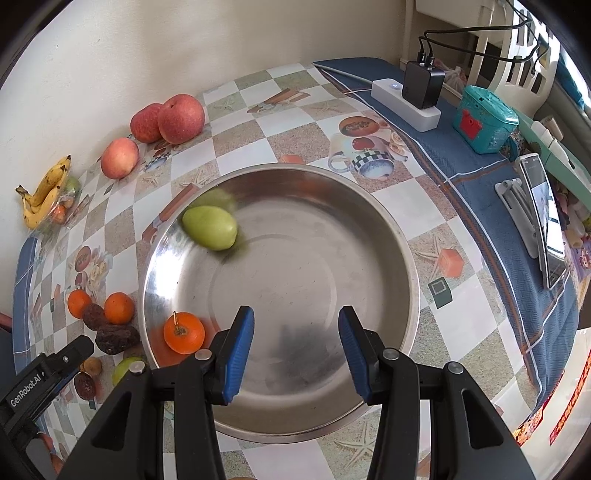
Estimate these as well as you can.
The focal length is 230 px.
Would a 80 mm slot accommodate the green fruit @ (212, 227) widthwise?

yes

